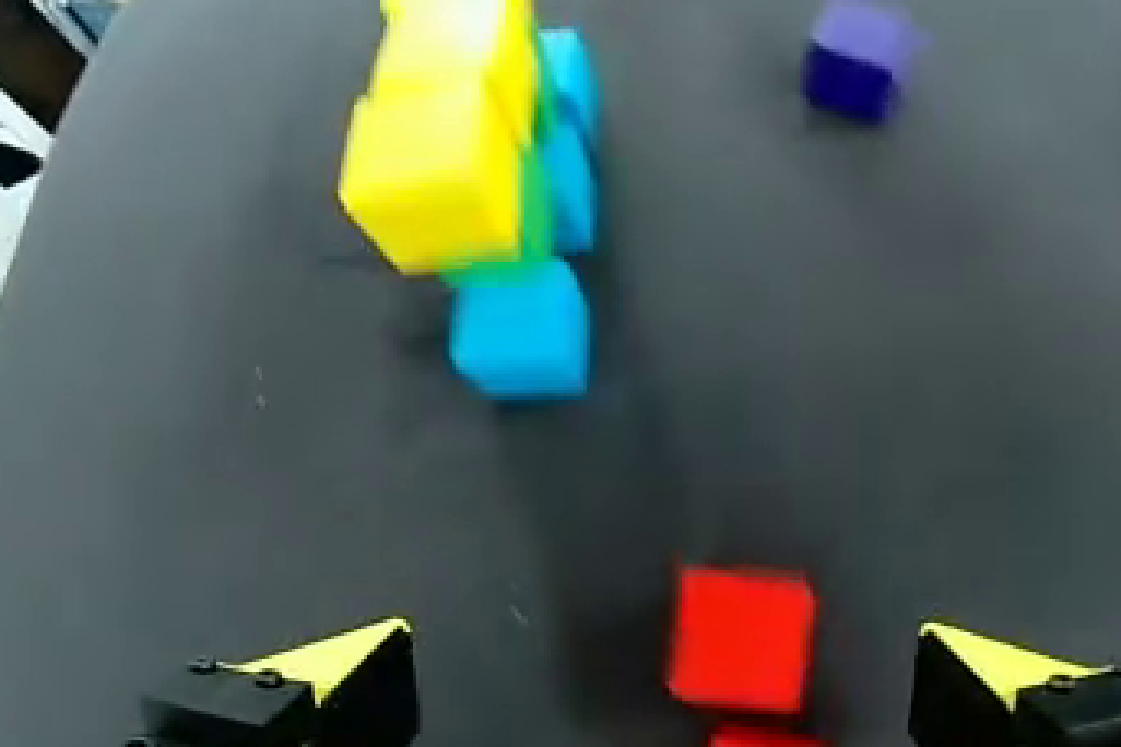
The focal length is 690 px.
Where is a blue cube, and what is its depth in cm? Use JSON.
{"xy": [568, 168], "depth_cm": 20.2}
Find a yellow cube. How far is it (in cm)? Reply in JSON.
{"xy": [427, 178], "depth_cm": 12.7}
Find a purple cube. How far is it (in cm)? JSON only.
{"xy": [866, 40], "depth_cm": 20.4}
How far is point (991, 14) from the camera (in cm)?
24.5
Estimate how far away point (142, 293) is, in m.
0.235
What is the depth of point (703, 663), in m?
0.152
